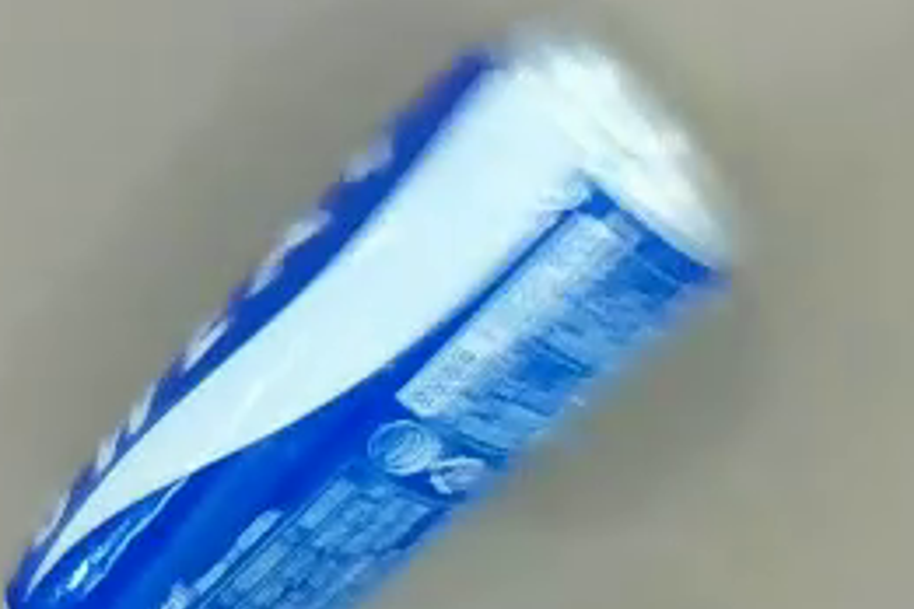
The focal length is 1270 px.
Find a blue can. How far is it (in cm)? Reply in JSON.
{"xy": [530, 229], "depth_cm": 15.6}
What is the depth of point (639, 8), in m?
0.178
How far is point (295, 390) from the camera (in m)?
0.175
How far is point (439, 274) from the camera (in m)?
0.161
